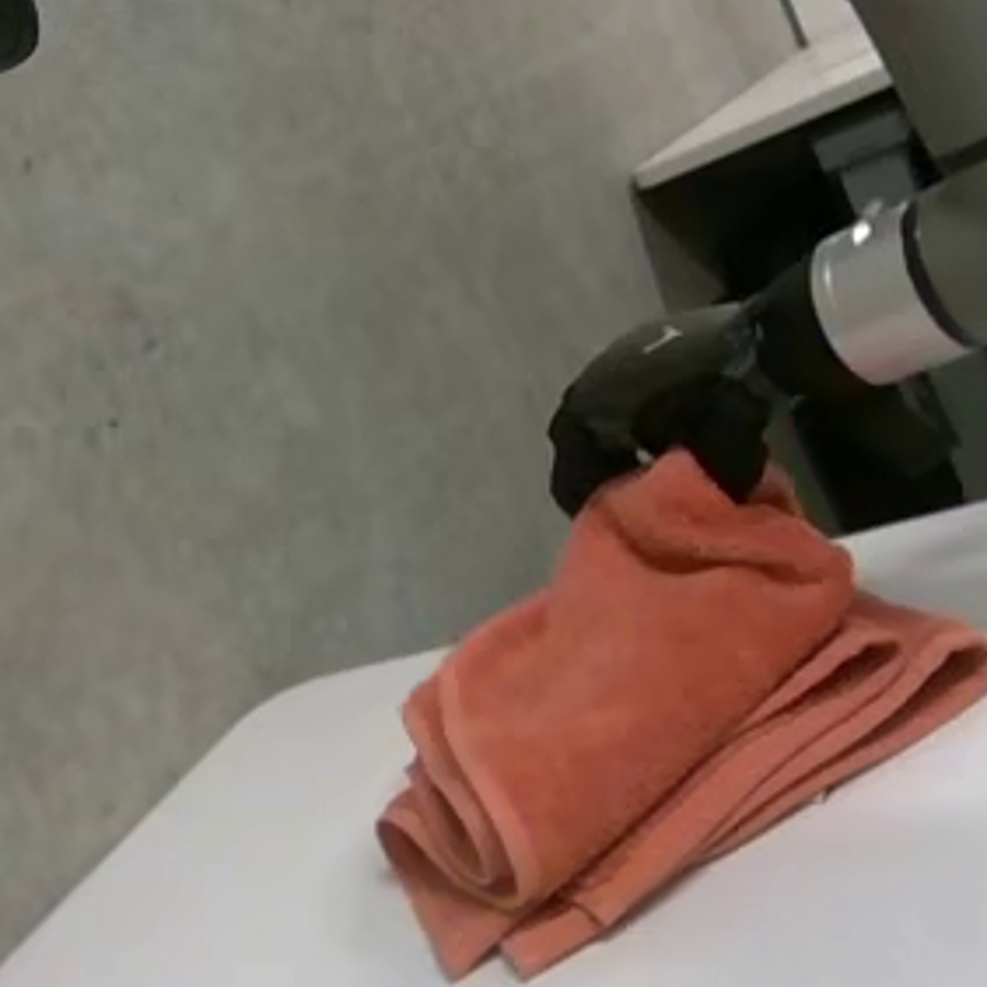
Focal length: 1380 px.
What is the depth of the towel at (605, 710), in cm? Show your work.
Actual span ≈ 22.3 cm
Opposite edges: (383, 849), (847, 561)
Span in the image = √((847 − 383)² + (849 − 561)²) = 546 px
Depth = focal length × actual span ÷ span in the image = 1380 × 22.3 ÷ 546 = 56.4 cm
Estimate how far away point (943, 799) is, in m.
0.476
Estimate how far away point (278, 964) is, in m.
0.573
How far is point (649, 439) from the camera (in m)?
0.582
